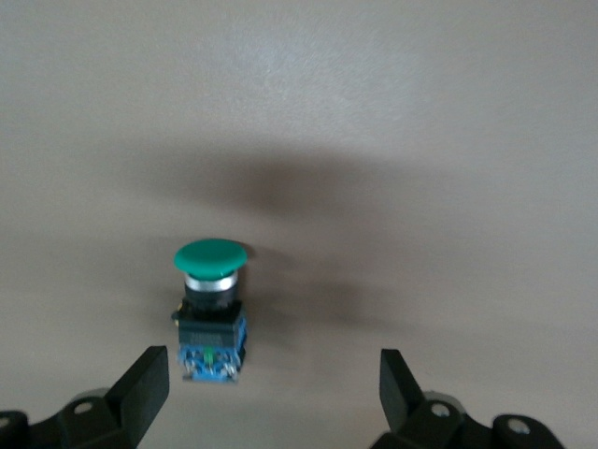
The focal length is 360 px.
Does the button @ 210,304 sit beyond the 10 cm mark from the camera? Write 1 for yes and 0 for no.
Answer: 1
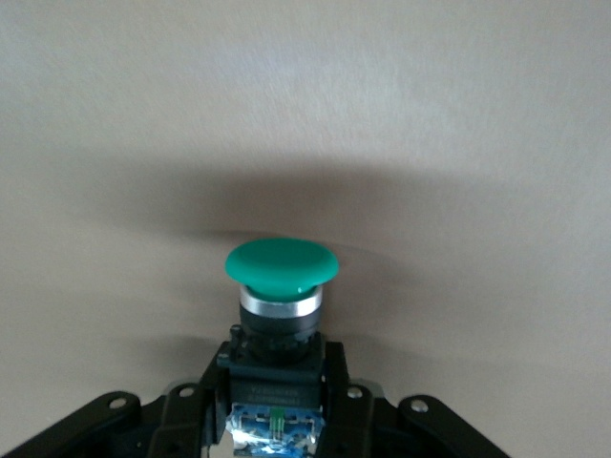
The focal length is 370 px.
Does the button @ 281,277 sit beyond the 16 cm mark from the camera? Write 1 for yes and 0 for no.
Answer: 0
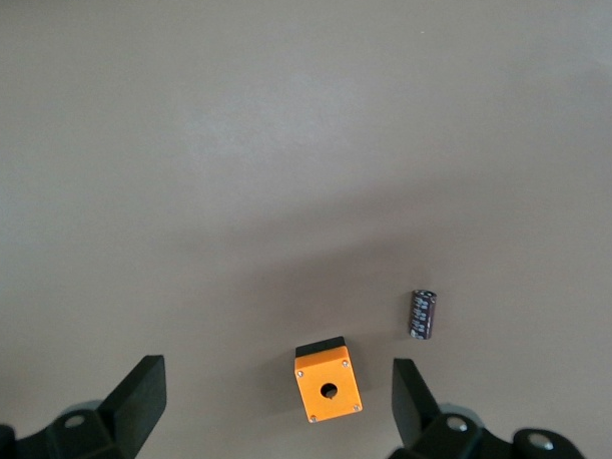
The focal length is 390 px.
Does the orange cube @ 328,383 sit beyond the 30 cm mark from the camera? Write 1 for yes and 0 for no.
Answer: 1
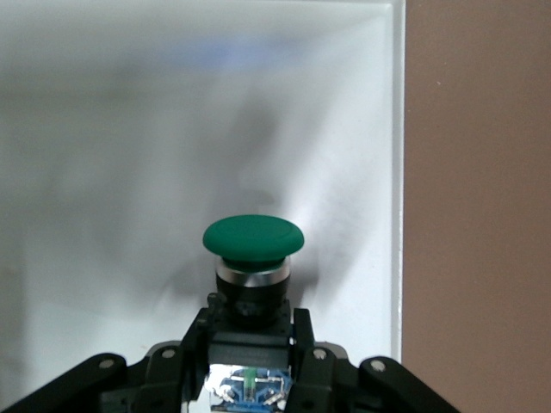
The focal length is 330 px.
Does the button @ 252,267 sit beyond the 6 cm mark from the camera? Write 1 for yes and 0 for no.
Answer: 1
